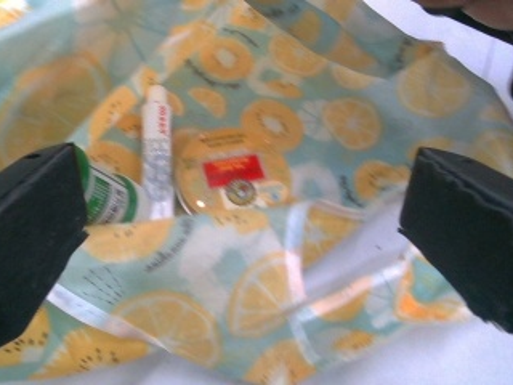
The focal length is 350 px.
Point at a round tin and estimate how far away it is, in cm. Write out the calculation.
Location: (233, 170)
Opposite edges: (176, 173), (286, 164)
Size in pixels = √((286 − 176)² + (173 − 164)²) = 110 px
True size ≈ 6.9 cm
Depth = focal length × true size ÷ size in pixels = 350 × 6.9 ÷ 110 = 22.0 cm
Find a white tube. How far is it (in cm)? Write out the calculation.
Location: (156, 153)
Opposite edges: (143, 152), (170, 151)
Size in pixels = √((170 − 143)² + (152 − 151)²) = 27 px
True size ≈ 1.7 cm
Depth = focal length × true size ÷ size in pixels = 350 × 1.7 ÷ 27 = 22.0 cm
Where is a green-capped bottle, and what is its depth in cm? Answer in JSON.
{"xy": [108, 196], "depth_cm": 16.6}
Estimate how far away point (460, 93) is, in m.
0.25
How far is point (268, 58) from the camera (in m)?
0.29
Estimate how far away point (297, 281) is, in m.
0.16
